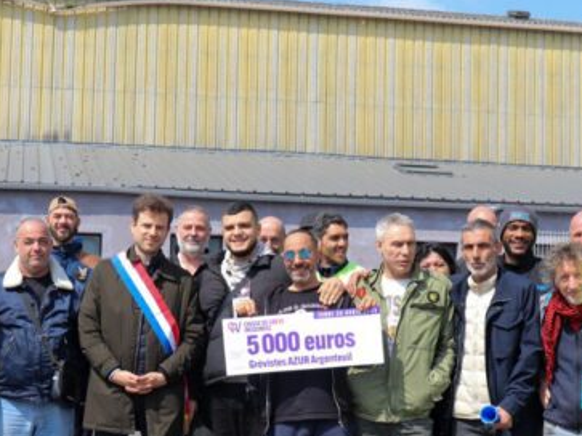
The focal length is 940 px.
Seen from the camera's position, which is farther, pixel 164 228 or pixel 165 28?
pixel 165 28

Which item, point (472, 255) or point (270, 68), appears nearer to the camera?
point (472, 255)

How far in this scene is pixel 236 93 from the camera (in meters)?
24.1

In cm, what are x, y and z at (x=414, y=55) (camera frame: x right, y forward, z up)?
(323, 2519, 424)

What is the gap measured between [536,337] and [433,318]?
54cm

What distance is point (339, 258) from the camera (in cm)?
540

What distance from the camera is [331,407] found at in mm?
4975

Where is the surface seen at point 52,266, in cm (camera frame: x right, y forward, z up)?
(-142, 556, -29)

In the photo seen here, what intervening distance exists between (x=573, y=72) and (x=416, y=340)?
22.7m

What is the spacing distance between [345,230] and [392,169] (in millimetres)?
17654

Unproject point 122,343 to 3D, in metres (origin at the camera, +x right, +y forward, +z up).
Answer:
(-0.94, 5.22, -0.71)

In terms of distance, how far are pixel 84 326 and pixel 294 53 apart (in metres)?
20.1

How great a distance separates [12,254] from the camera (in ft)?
59.5

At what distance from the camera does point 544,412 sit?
4.88 m

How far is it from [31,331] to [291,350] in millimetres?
1551

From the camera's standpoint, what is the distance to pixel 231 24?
2441 cm

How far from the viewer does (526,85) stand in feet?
84.4

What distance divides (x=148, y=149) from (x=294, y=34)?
194 inches

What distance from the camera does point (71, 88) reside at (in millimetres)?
23368

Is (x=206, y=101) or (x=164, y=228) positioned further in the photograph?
(x=206, y=101)

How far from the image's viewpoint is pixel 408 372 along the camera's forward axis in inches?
194
